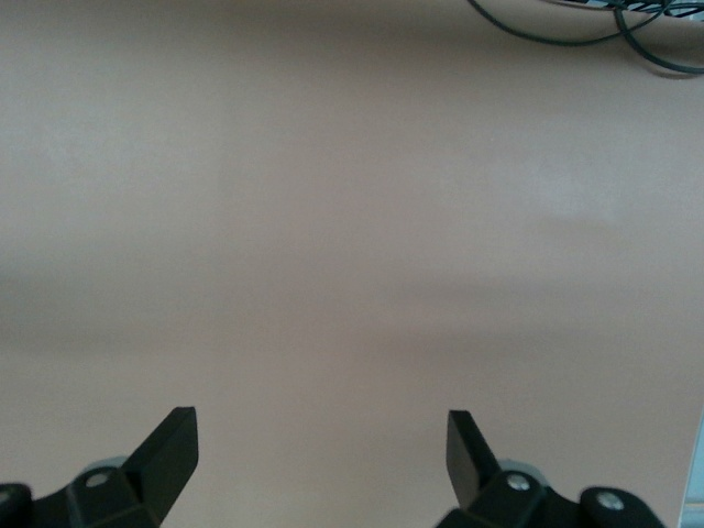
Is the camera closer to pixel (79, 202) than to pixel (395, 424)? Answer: yes
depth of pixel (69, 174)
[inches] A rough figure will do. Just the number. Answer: 20
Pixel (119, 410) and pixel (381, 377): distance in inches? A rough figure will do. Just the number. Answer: 14
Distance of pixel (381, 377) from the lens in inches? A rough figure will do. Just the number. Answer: 24
